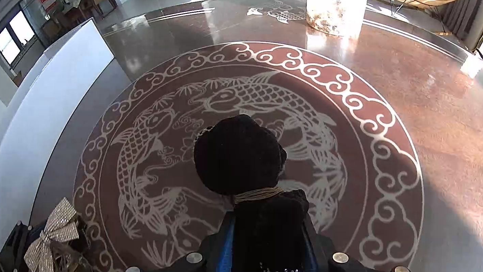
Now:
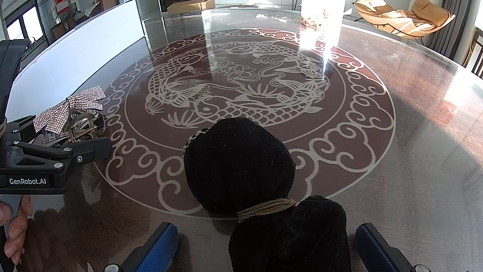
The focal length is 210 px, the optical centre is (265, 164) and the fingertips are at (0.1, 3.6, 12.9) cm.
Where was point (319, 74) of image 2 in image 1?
[333, 160]
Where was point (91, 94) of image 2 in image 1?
[62, 217]
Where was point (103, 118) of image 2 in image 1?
[83, 231]
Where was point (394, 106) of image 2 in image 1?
[425, 207]
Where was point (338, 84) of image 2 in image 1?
[359, 178]
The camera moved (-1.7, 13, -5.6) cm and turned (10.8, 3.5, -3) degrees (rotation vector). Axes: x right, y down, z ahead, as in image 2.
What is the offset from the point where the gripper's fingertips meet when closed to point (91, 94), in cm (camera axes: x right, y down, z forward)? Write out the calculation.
Match in image 1: (62, 217)
Lens distortion: too large to triangulate
Depth by eye: about 15.2 cm
Right of the camera: about -18.1 cm
Down from the camera: about -7.2 cm
Offset = (right, down, depth) - fingertips = (-18.1, -7.2, 15.2) - (0.1, 3.6, 12.9) = (-18.2, -10.8, 2.3) cm
Would the fingertips close on that exact spot? no
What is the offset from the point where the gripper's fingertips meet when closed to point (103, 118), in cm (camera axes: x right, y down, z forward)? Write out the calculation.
Match in image 1: (83, 231)
Lens distortion: too large to triangulate
Depth by eye: about 16.7 cm
Right of the camera: about -17.0 cm
Down from the camera: about -4.8 cm
Offset = (right, down, depth) - fingertips = (-17.0, -4.8, 16.7) - (0.1, 3.6, 12.9) = (-17.1, -8.4, 3.8) cm
Would the fingertips close on that exact spot? no
